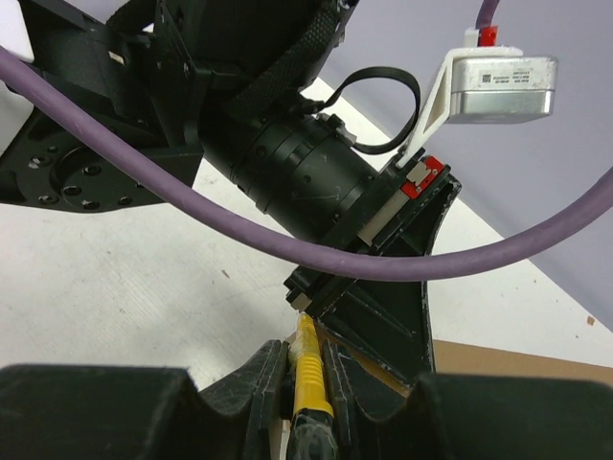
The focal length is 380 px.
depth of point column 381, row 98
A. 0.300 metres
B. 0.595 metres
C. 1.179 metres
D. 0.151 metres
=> B
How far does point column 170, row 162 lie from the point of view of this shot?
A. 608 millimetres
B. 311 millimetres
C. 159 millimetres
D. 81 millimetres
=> C
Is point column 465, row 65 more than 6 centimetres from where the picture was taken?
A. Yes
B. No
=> A
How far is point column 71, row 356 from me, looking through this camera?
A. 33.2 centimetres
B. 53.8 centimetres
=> A
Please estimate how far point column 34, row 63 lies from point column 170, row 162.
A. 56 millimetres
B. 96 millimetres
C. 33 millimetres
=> A
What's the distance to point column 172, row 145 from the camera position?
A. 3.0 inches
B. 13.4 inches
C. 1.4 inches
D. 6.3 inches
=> D
